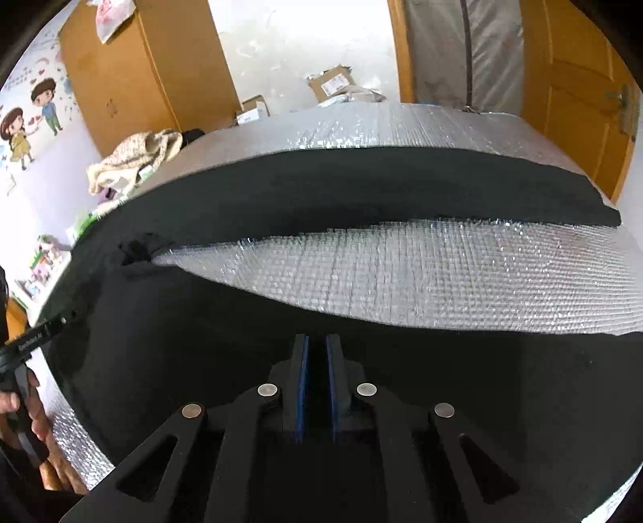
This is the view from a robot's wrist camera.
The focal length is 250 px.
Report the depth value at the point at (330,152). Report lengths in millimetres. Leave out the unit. 278
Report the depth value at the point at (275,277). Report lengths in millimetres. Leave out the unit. 173
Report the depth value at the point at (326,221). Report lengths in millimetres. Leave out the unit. 199
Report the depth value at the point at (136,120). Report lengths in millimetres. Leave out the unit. 795
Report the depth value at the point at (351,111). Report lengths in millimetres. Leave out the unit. 421
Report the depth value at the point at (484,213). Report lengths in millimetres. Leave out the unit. 175
